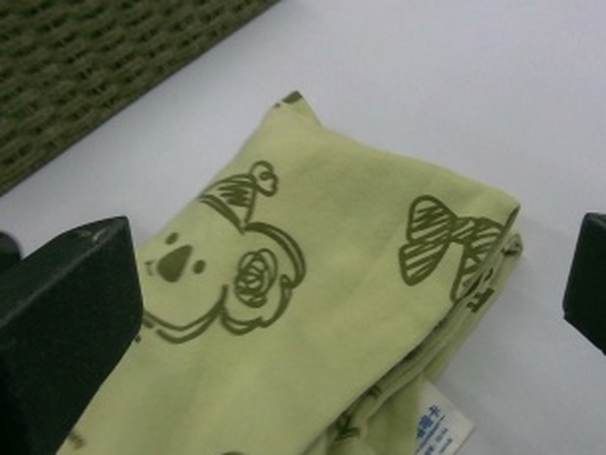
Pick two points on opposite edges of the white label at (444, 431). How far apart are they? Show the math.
Real span ≈ 1.6 cm
Edges: (417, 429), (467, 433)
Span in pixels = sqrt((467 - 417)^2 + (433 - 429)^2) = 50 px
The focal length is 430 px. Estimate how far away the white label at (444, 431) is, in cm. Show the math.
Depth = focal length * real span / span in pixels = 430 * 1.6 / 50 = 13.8 cm
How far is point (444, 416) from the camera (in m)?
0.149
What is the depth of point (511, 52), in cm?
26.4
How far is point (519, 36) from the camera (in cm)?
27.2
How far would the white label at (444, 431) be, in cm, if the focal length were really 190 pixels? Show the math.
Depth = focal length * real span / span in pixels = 190 * 1.6 / 50 = 6.1 cm
